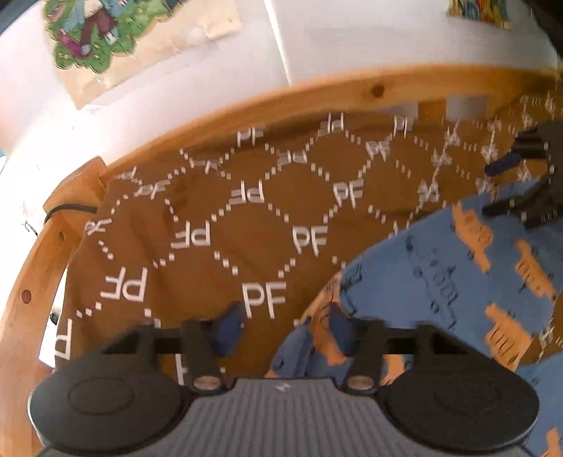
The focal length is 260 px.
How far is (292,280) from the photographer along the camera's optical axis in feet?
0.637

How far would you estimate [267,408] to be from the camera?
51 mm

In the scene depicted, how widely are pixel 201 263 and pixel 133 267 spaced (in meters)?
0.049

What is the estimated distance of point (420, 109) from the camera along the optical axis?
327 mm

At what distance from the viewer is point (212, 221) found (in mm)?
208

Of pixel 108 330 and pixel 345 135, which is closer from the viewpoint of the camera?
pixel 108 330

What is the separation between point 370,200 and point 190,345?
23.4cm

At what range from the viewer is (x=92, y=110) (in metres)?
0.270

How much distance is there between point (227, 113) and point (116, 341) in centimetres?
29.3

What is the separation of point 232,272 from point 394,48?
42.5 centimetres

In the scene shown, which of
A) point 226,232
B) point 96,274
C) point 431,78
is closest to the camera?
point 96,274

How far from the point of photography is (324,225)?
23.6cm

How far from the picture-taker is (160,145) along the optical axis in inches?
10.81

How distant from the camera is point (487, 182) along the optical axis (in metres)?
0.272

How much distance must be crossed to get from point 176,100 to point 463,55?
1.735 feet

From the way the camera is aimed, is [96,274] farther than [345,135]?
No

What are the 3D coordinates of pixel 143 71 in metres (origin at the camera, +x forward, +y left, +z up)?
(0.264, 0.197, 0.239)

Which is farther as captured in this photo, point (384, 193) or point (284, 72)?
point (284, 72)

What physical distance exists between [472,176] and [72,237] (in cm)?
53.7

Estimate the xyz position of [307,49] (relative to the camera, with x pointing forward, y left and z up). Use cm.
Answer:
(30.0, -3.2, 28.1)

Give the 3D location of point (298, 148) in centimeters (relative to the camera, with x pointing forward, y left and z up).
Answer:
(28.6, -1.6, 11.0)

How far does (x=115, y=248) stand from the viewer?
0.155 meters

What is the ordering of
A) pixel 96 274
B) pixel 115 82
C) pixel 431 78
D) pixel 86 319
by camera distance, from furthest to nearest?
pixel 431 78 → pixel 115 82 → pixel 96 274 → pixel 86 319
